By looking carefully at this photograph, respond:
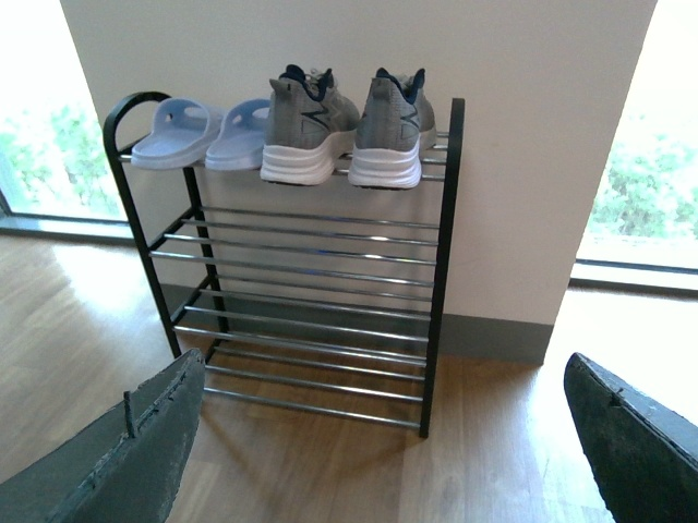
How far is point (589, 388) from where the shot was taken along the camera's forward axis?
3.53 inches

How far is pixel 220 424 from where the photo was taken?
84.3 centimetres

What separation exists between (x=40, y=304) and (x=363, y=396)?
0.942m

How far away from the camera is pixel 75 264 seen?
4.425ft

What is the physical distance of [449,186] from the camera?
506 millimetres

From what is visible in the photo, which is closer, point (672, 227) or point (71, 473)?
point (71, 473)

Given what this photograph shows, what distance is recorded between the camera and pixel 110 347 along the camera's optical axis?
1038mm

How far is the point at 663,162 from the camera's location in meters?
0.999

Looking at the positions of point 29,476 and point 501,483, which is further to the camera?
point 501,483

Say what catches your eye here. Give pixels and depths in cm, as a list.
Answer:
- rack (442, 274): 58.4 cm

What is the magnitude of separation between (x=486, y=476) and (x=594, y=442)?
742 mm

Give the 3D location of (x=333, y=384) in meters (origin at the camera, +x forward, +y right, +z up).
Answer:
(0.907, -0.033, -0.246)

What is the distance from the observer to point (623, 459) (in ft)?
0.264

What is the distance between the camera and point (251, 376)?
917 millimetres

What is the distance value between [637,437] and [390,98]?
17.92 inches

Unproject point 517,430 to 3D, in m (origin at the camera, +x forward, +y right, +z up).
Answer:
(0.803, 0.313, -0.306)

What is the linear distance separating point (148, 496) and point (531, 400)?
0.905 metres

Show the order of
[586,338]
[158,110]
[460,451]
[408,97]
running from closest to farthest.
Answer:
[408,97], [158,110], [460,451], [586,338]
